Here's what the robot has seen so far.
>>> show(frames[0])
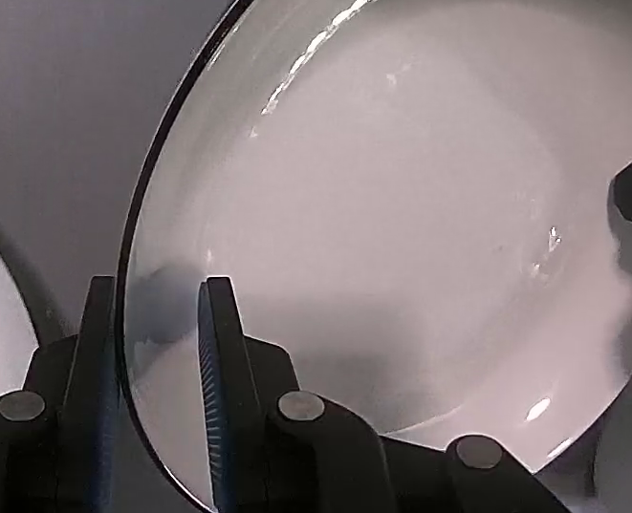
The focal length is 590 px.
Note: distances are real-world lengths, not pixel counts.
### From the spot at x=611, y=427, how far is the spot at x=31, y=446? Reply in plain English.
I get 27.7 centimetres.

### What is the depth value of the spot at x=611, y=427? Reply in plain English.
It's about 26.2 centimetres away.

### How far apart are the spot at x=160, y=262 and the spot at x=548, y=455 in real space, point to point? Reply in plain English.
Somewhere around 14.4 centimetres.

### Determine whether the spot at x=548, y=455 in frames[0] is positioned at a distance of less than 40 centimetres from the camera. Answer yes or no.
Yes.

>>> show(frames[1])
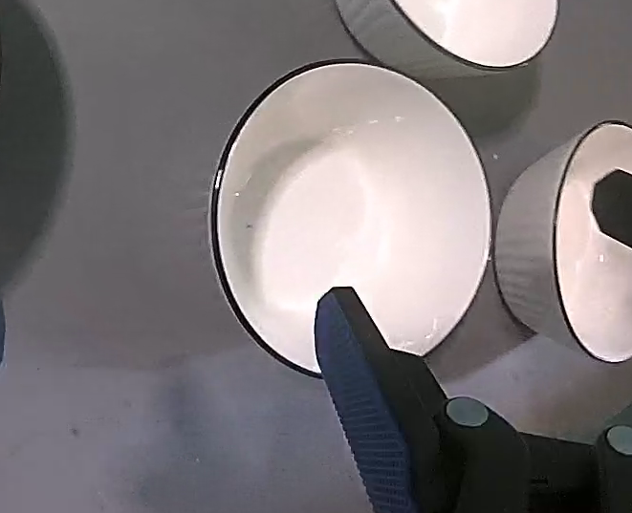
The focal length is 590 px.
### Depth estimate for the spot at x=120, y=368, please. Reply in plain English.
Depth: 22.0 centimetres.

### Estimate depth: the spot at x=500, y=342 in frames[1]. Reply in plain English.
Looks like 29.6 centimetres.

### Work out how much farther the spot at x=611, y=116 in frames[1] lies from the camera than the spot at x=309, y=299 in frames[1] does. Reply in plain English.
Estimated 8.3 centimetres.

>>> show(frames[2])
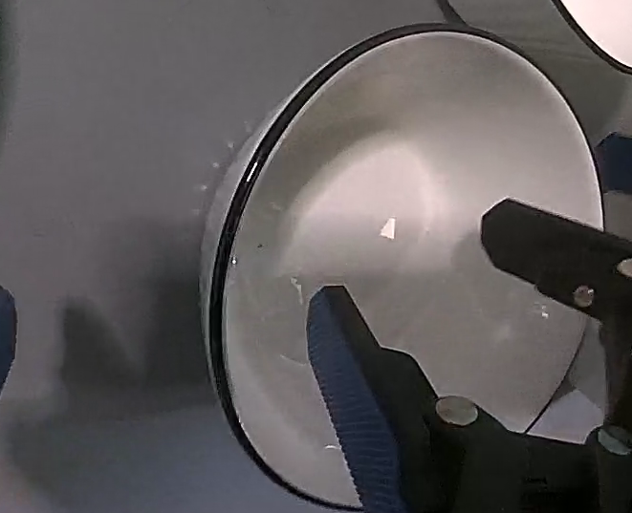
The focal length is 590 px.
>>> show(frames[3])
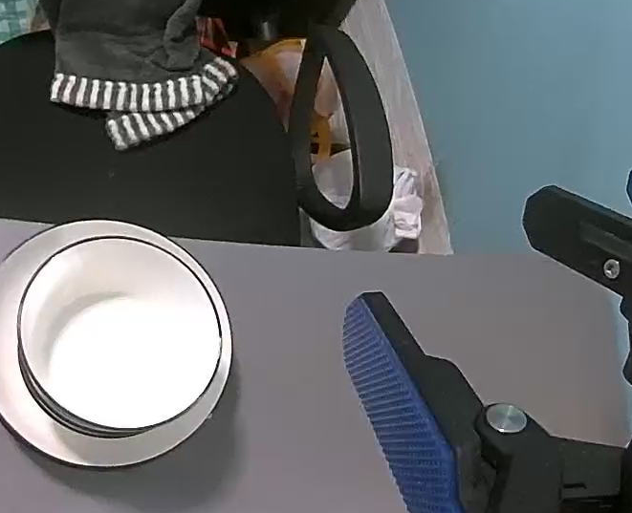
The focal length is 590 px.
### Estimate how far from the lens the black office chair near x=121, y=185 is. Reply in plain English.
About 66.4 centimetres from the camera.

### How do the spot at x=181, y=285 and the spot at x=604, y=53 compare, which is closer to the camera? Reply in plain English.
The spot at x=181, y=285 is nearer the lens.

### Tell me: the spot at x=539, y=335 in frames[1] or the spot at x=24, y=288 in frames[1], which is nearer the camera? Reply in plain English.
The spot at x=24, y=288 in frames[1] is closer.

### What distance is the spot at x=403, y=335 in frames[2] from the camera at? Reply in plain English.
Close to 17.4 centimetres.

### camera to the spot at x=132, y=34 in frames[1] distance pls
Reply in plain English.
Roughly 21.8 centimetres from the viewpoint.

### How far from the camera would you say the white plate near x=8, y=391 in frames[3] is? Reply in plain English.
31.9 centimetres, roughly.

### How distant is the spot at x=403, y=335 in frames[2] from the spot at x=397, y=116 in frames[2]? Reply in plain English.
~6.3 centimetres

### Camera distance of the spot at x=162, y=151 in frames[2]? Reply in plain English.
About 15.2 centimetres from the camera.

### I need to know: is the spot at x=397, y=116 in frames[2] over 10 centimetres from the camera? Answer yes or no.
Yes.

